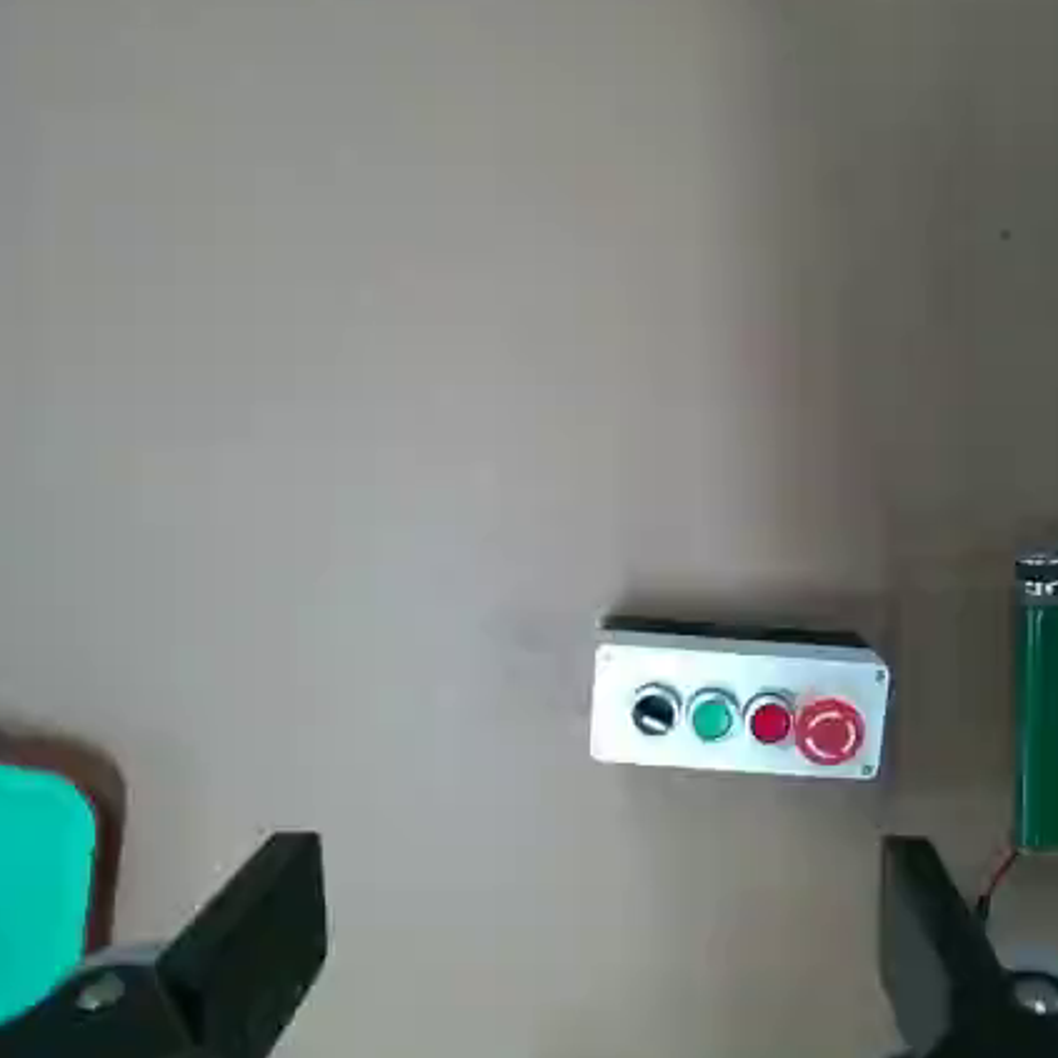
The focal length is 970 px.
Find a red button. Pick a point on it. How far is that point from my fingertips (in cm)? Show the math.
Where the fingertips would meet: at (608, 854), depth ≈ 15.6 cm
Red button: at (831, 731), depth ≈ 54.4 cm
Forward = object depth - fingertip depth = 54.4 - 15.6 = 38.8 cm
Right of the fingertips ≈ 10.5 cm
Down from the fingertips ≈ 5.7 cm
Straight-line distance = sqrt(forward^2 + right^2 + down^2) = sqrt(38.8^2 + 10.5^2 + 5.7^2) = 40.6 cm
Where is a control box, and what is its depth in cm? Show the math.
Pixel: (769, 701)
Opposite edges: (593, 689), (885, 709)
Size in pixels = sqrt((885 - 593)^2 + (709 - 689)^2) = 293 px
Real size ≈ 16.9 cm
Distance = focal length * real size / size in pixels = 970 * 16.9 / 293 = 55.9 cm
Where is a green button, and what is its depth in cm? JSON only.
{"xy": [714, 714], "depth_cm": 55.2}
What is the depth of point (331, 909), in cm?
65.0
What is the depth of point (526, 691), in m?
0.627
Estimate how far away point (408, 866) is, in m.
0.646
